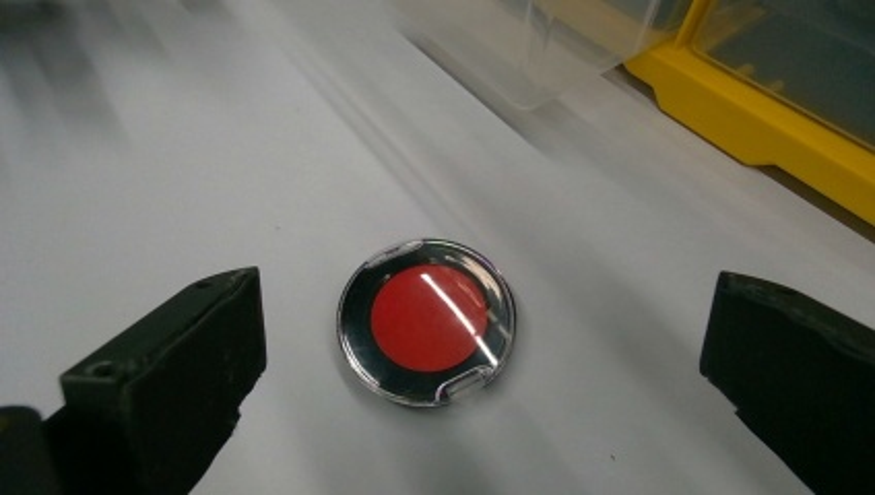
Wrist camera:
The breadth of the round red compact at 426,314 is about 6 centimetres.
Between the yellow organizer at 752,122 and the round red compact at 426,314, the lens is nearest to the round red compact.
The actual distance between the round red compact at 426,314 and the yellow organizer at 752,122 is close to 16 centimetres.
